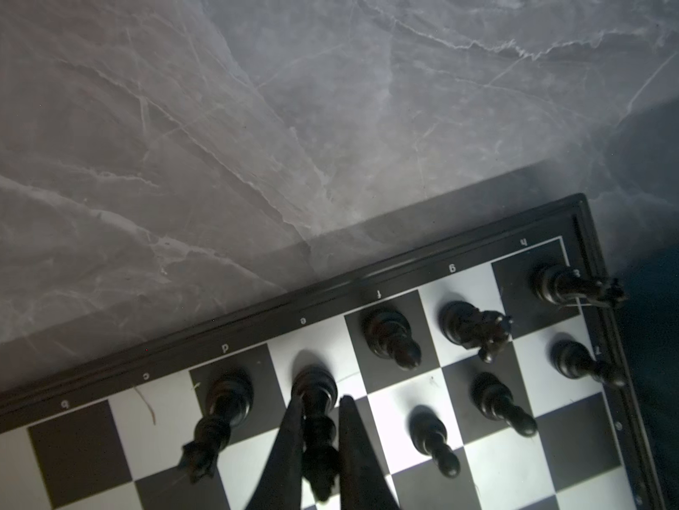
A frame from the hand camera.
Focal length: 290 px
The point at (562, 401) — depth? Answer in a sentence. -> Along the camera's viewing axis, the point at (562, 401) is 14.1 cm out.
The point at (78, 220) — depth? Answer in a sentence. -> The camera is separated from the point at (78, 220) by 13.3 cm.
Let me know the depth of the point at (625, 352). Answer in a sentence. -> From where the picture was taken, the point at (625, 352) is about 14.8 cm away.
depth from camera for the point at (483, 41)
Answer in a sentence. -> The picture puts the point at (483, 41) at a depth of 15.4 cm.
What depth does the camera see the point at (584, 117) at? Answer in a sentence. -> In camera coordinates, the point at (584, 117) has a depth of 16.2 cm.
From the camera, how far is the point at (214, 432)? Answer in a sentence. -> The camera is separated from the point at (214, 432) by 9.5 cm.
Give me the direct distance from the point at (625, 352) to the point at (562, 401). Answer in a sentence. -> The 3D distance between the point at (625, 352) and the point at (562, 401) comes to 4.0 cm.
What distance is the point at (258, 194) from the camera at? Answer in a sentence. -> The point at (258, 194) appears at a camera distance of 14.3 cm.
